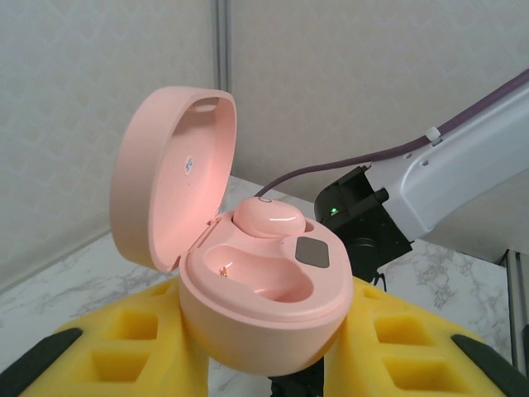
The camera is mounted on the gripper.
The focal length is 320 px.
Camera-frame coordinates of the peach-pink earbud (x forward, y left, z up), in cm?
Answer: (8.9, 0.0, -0.6)
Assuming the axes x forward, y left, z up, what is the location of the lid in cm relative to the camera?
Answer: (8.2, 2.2, 1.0)
